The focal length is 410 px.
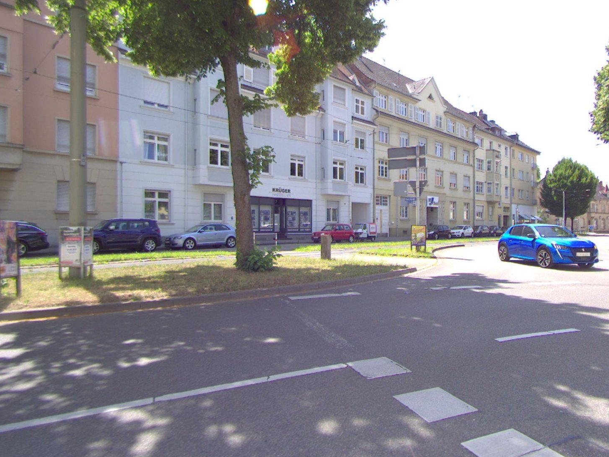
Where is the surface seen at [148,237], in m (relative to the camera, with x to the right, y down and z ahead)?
(-7.76, 0.41, 21.72)

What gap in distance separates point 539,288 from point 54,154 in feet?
77.5

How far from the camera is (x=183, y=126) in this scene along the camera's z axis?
27.5m

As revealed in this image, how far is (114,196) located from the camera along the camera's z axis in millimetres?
24879

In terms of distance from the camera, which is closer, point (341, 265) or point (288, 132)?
point (341, 265)

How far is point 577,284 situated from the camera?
349 inches

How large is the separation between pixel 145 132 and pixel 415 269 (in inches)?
825

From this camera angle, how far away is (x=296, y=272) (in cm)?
920

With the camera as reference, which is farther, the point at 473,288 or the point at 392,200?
the point at 392,200

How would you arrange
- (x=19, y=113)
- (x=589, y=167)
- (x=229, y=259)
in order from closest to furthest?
(x=229, y=259) < (x=19, y=113) < (x=589, y=167)

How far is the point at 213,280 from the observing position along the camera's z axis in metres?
8.04

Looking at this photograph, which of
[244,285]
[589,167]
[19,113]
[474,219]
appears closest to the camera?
[244,285]

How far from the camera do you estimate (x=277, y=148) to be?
32696mm

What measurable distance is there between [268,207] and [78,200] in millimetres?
22596

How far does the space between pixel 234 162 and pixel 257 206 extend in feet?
67.6

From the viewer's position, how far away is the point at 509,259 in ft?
47.3

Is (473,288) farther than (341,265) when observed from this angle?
No

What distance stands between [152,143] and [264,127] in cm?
850

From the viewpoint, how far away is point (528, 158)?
232 ft

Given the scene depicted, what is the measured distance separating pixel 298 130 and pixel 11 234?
2840cm

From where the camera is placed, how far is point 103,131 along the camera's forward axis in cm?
2443

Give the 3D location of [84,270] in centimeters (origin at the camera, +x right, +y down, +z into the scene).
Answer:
(-499, 93, 1003)

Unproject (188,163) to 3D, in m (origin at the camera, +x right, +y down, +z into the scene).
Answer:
(-7.47, -4.06, 27.78)
